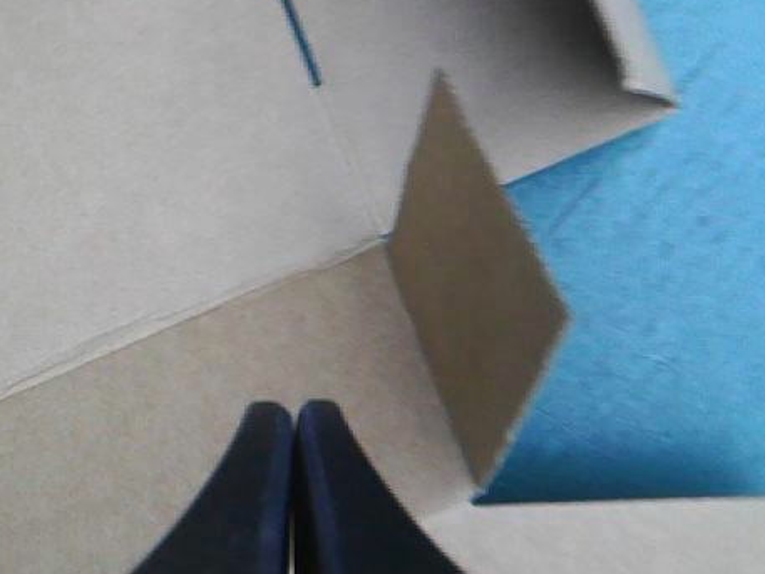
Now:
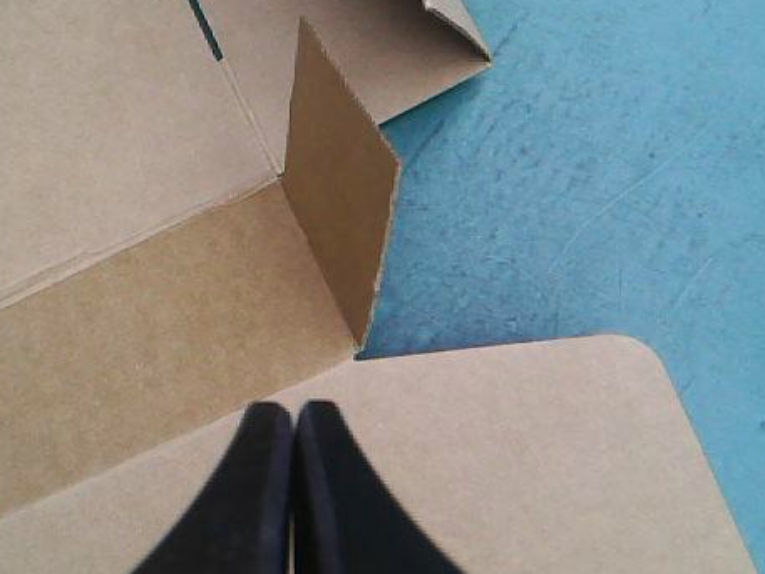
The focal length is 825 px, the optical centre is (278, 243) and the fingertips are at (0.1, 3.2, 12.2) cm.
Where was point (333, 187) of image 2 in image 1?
[461, 290]
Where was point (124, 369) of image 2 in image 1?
[187, 476]
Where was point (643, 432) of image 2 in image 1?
out of view
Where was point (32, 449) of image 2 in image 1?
[79, 568]
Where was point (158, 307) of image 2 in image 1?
[229, 398]
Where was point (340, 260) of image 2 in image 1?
[461, 377]
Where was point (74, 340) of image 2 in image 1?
[130, 431]
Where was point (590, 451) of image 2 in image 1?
out of view
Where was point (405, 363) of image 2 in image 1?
[536, 513]
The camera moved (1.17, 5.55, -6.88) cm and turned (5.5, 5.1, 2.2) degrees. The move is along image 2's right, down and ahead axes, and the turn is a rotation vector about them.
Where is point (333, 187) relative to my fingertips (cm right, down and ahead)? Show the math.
Match in image 1: (461, 290)
Lens distortion: small
With the camera's turn undone = (461, 290) rotated by (-5.5, -5.1, -2.2) degrees = (390, 363)
Disparity in y = 363 - 187 = 176 px
Pixels from centre = 363 - 243 = 120 px
Depth = (focal length × move down - pixels from centre × move ahead) / disparity = (825 × 5.55 - 120 × (-6.88)) / 176 = (4578.75 - (-825.6)) / 176 = 5404.35 / 176 = 30.7 cm
Right of the camera = (x - centre x) × depth / focal length = (333 - 278) × 30.7 / 825 = 2.0 cm
Down from the camera = (y - centre y) × depth / focal length = (187 - 243) × 30.7 / 825 = -2.1 cm
From the fingertips = (right, down, depth) - fingertips = (2.0, -2.1, 30.7) - (0.1, 3.2, 12.2) = (1.9, -5.3, 18.5) cm
Would the fingertips close on that exact spot? no
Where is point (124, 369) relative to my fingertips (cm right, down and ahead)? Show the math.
Match in image 1: (187, 476)
Lens distortion: small
With the camera's turn undone = (187, 476) rotated by (-5.5, -5.1, -2.2) degrees = (118, 573)
Disparity in y = 573 - 369 = 204 px
Pixels from centre = 573 - 243 = 330 px
Depth = (focal length × move down - pixels from centre × move ahead) / disparity = (825 × 5.55 - 330 × (-6.88)) / 204 = (4578.75 - (-2270.4)) / 204 = 6849.15 / 204 = 33.6 cm
Right of the camera = (x - centre x) × depth / focal length = (124 - 278) × 33.6 / 825 = -6.3 cm
Down from the camera = (y - centre y) × depth / focal length = (369 - 243) × 33.6 / 825 = 5.1 cm
From the fingertips = (right, down, depth) - fingertips = (-6.3, 5.1, 33.6) - (0.1, 3.2, 12.2) = (-6.4, 1.9, 21.4) cm
Would the fingertips close on that exact spot? no
